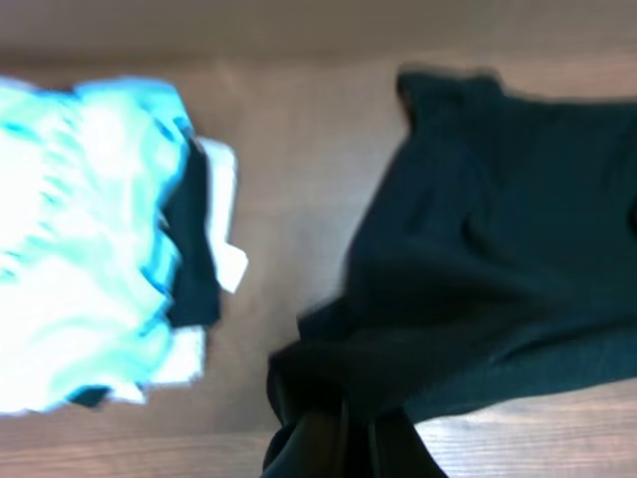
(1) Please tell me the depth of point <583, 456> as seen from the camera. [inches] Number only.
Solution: 15.2
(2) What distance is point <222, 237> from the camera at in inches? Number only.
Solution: 16.5
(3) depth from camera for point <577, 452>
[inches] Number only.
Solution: 15.3
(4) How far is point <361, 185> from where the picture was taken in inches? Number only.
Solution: 17.6
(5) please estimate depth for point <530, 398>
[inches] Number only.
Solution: 15.7
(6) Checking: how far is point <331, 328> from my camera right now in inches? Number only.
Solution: 16.3
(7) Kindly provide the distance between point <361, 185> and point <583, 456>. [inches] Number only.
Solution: 13.5
